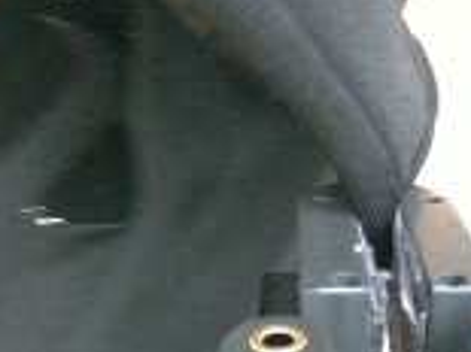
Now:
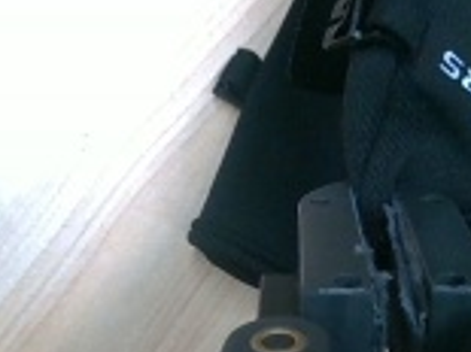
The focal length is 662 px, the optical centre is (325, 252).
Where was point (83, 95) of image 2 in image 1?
out of view
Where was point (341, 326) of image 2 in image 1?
on the gripper
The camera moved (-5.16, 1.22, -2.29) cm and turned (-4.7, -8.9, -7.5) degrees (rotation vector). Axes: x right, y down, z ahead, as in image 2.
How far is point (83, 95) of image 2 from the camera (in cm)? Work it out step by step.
Match in image 1: out of view, so can't triangulate
Depth by eye: about 16.3 cm
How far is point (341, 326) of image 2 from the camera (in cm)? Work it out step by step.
Match in image 1: it moves with the camera, so can't triangulate
Depth by eye: about 8.4 cm
